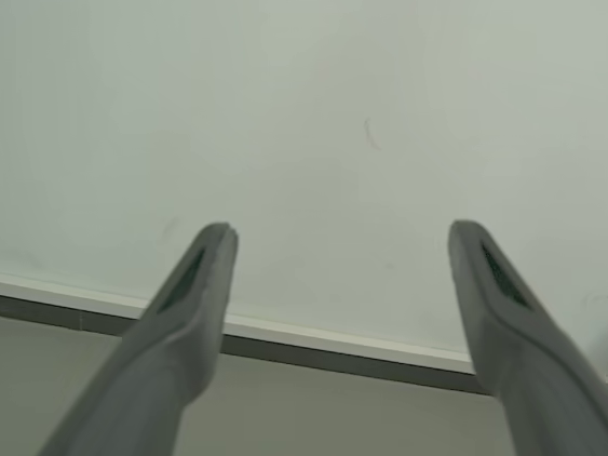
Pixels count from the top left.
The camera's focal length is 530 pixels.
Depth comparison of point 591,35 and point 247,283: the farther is point 247,283.
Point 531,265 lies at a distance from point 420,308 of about 15.5 centimeters.
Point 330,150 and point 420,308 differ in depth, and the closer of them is point 330,150.
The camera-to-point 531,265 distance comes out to 66.4 centimeters.
